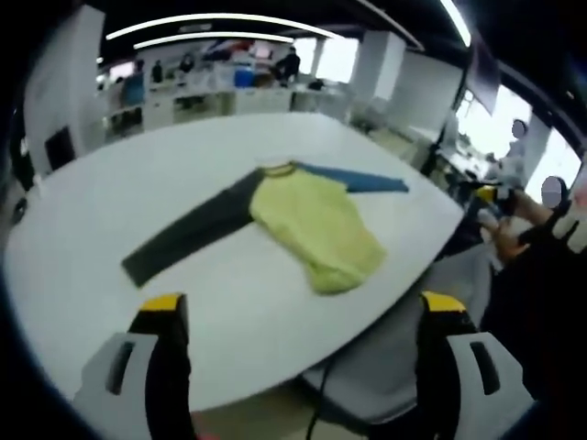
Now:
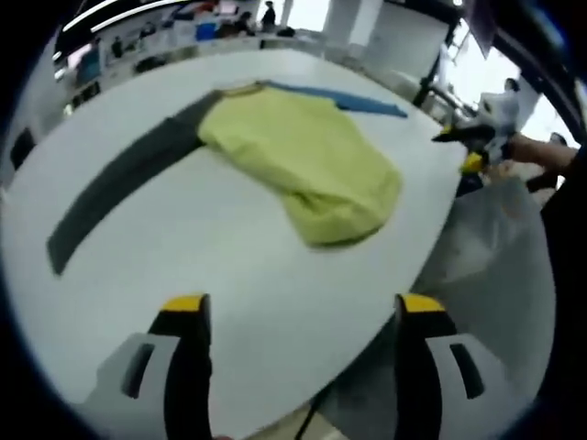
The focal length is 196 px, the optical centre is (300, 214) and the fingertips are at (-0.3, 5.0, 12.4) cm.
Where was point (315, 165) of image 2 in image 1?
[324, 244]
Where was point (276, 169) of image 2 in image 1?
[300, 246]
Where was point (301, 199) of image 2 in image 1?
[312, 266]
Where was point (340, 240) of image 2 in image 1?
[332, 291]
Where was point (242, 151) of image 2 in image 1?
[279, 231]
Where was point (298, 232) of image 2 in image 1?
[308, 285]
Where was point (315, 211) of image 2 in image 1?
[318, 274]
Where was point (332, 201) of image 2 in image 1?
[329, 269]
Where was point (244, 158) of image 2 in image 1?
[280, 236]
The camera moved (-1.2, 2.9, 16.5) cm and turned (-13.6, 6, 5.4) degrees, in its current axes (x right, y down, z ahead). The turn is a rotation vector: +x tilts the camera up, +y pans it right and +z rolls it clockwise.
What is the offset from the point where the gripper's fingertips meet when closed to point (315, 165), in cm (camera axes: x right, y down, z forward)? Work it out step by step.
Same point in image 1: (324, 244)
Lens distortion: too large to triangulate
Depth by eye ≈ 25.7 cm
Right of the camera ≈ 2.1 cm
Down from the camera ≈ -6.5 cm
From the fingertips = (right, down, depth) - fingertips = (2.1, -6.5, 25.7) - (-0.3, 5.0, 12.4) = (2.4, -11.5, 13.3) cm
Between the fingers? no
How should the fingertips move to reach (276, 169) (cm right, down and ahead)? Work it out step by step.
Same point in image 1: (300, 246)
Lens distortion: too large to triangulate
Depth by eye ≈ 23.3 cm
Right of the camera ≈ -2.9 cm
Down from the camera ≈ -5.5 cm
From the fingertips = (right, down, depth) - fingertips = (-2.9, -5.5, 23.3) - (-0.3, 5.0, 12.4) = (-2.6, -10.5, 10.9) cm
Between the fingers? no
